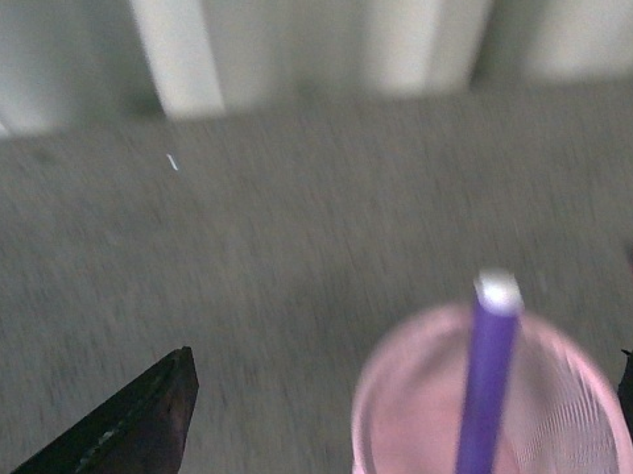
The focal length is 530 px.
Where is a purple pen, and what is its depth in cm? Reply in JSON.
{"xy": [497, 306], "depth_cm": 15.5}
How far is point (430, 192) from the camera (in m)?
0.368
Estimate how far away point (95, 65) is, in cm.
37.3
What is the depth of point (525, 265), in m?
0.337
